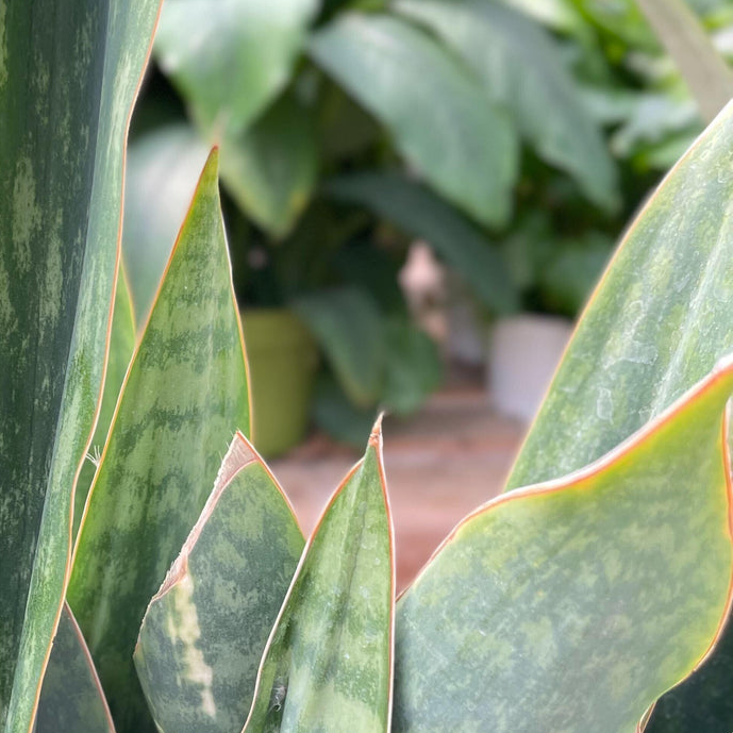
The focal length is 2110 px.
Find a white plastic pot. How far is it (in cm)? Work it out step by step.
Pixel: (525, 361)
Edges: (505, 414), (540, 315)
Size in the image = sqrt((540 - 505)^2 + (414 - 315)^2) = 105 px
True size ≈ 11.9 cm
Depth = focal length * true size / size in the image = 2110 * 11.9 / 105 = 239.1 cm
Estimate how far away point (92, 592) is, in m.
0.709
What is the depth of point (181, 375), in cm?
70.6
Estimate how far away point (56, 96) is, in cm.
67.1
